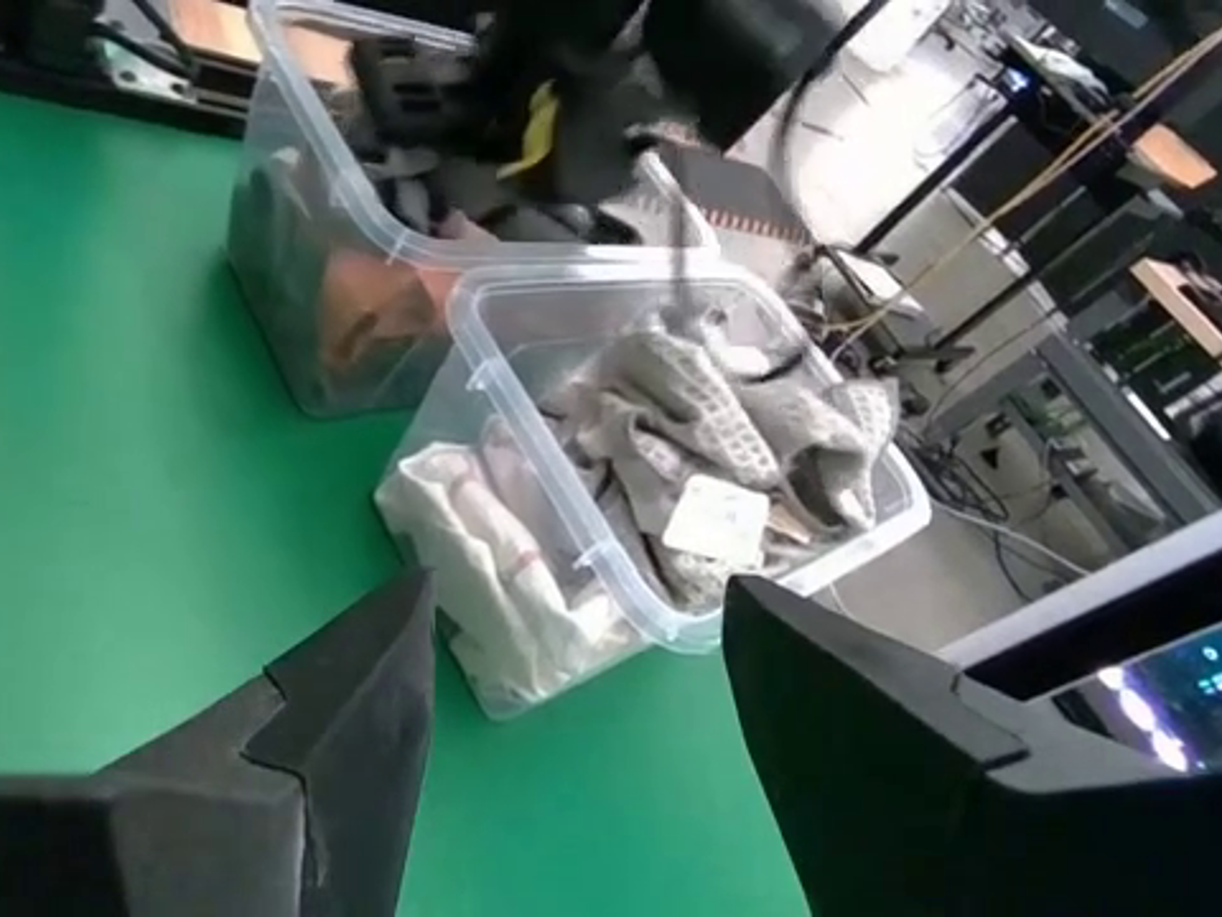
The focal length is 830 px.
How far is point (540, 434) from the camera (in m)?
0.251
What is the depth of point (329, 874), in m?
0.064
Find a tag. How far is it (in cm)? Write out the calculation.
Position in the image: (719, 518)
Edge pixels: (709, 555), (729, 481)
Apparent size = √((729 − 709)² + (555 − 481)²) = 77 px
True size ≈ 2.6 cm
Distance = focal length × true size ÷ apparent size = 830 × 2.6 ÷ 77 = 28.0 cm
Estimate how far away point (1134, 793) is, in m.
0.045
